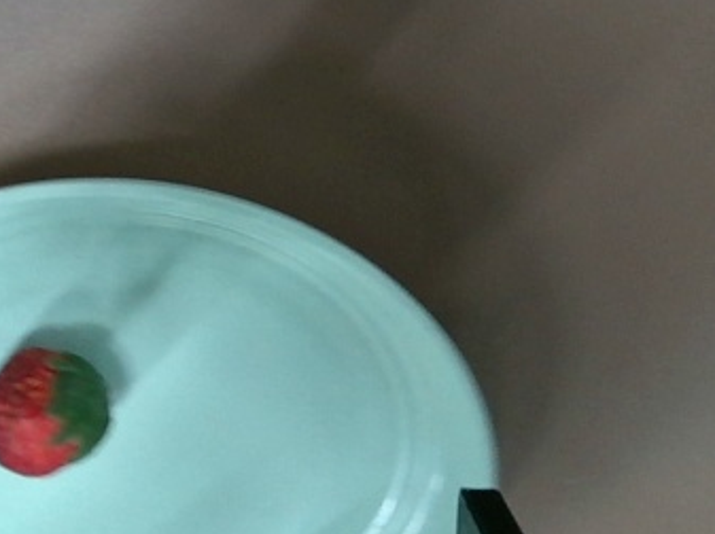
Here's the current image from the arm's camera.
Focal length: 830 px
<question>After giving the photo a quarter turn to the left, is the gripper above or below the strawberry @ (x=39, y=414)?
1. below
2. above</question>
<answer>2.</answer>
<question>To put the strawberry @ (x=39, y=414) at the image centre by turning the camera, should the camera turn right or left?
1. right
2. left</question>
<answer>2.</answer>
